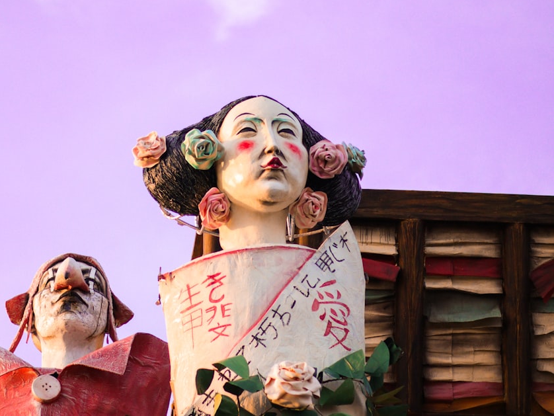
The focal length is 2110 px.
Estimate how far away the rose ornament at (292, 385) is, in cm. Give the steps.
Opposite edges: (263, 385), (321, 385)
Real size ~ 22.2 cm
Size in pixels = 321 - 263 = 58 px
Distance from the camera = focal length * real size / size in pixels = 2110 * 22.2 / 58 = 807.6 cm
